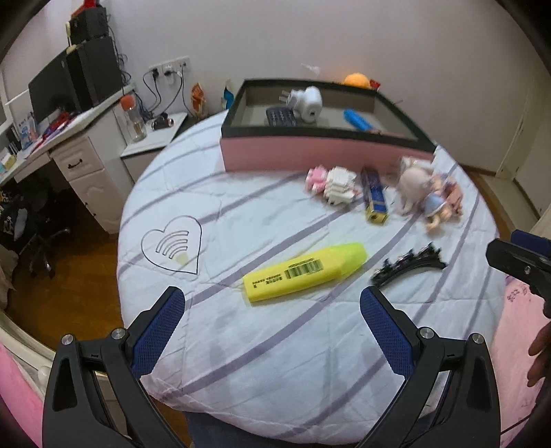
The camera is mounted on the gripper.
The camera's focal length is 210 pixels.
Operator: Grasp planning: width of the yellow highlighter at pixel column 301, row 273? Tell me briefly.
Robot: The yellow highlighter at pixel column 301, row 273 has a width of 25 mm.
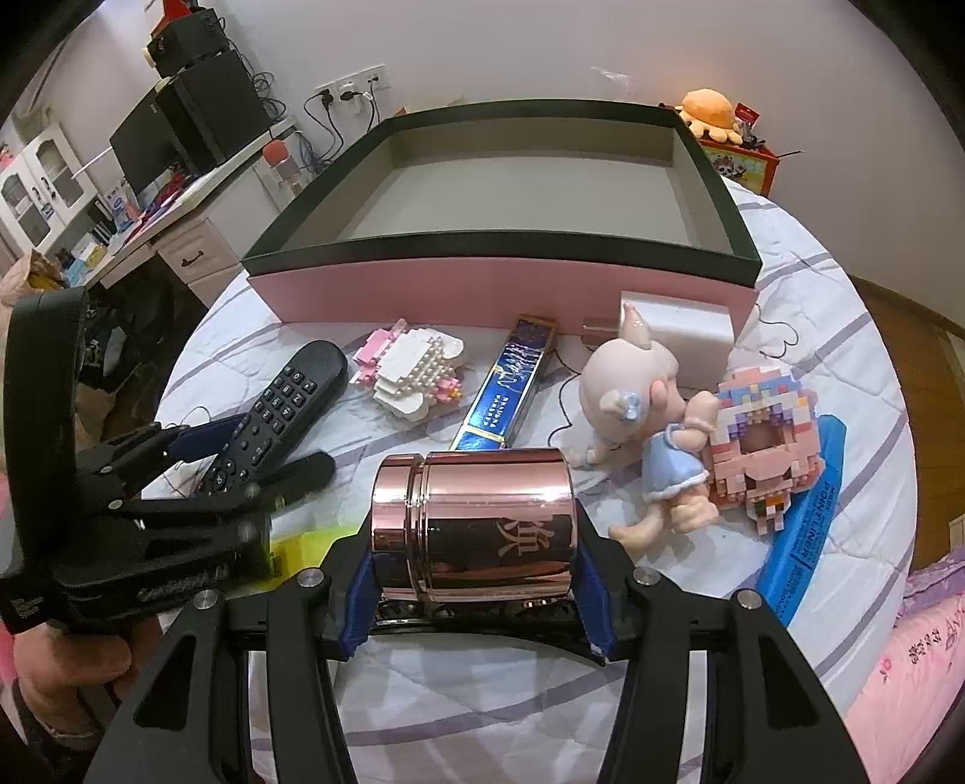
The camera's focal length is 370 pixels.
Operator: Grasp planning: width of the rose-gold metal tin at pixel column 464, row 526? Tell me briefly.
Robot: The rose-gold metal tin at pixel column 464, row 526 has a width of 52 mm.
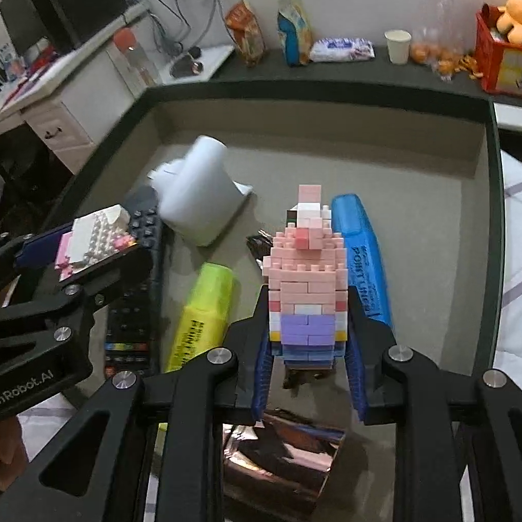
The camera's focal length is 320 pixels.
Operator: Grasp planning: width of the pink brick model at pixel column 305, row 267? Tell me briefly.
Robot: The pink brick model at pixel column 305, row 267 has a width of 25 mm.
